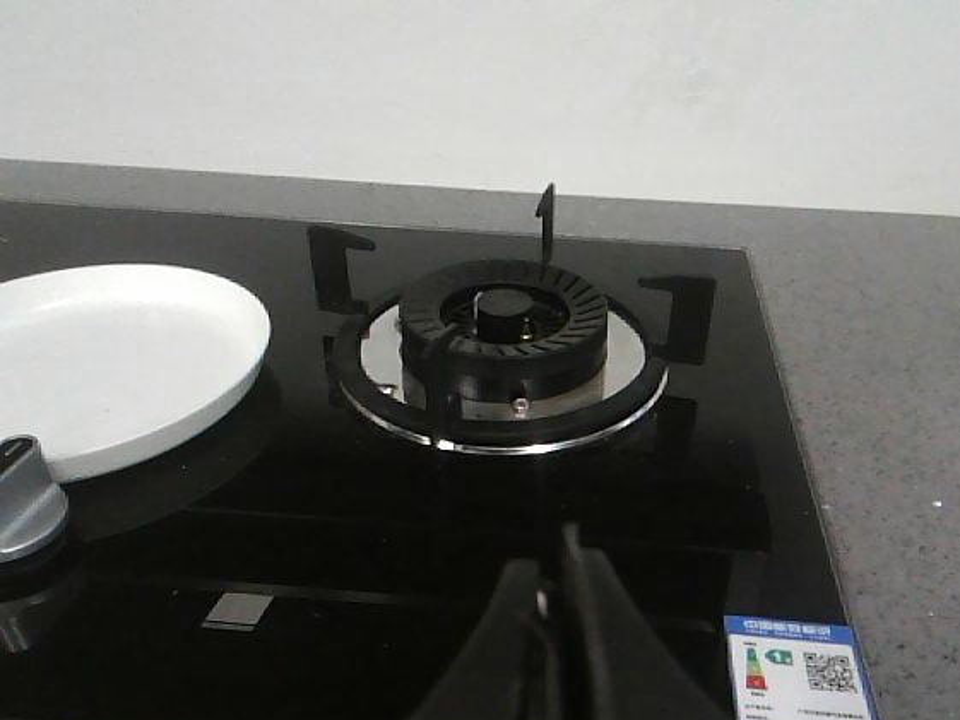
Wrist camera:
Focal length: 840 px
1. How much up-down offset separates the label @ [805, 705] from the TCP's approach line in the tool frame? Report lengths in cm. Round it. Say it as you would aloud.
down: twelve centimetres
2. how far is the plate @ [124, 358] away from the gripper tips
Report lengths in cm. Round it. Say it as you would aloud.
thirty-nine centimetres
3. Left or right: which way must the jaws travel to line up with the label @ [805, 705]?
right
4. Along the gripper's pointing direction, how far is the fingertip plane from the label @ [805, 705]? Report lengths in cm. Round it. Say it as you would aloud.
thirteen centimetres
